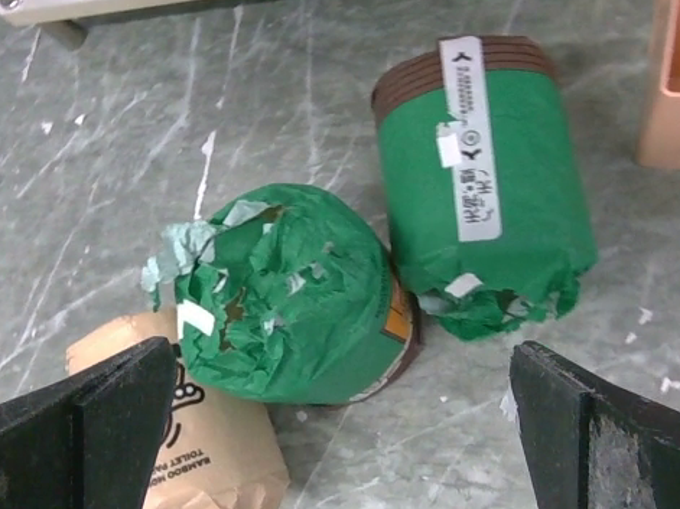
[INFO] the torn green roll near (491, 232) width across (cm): 9.4
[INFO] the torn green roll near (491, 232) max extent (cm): 16.2
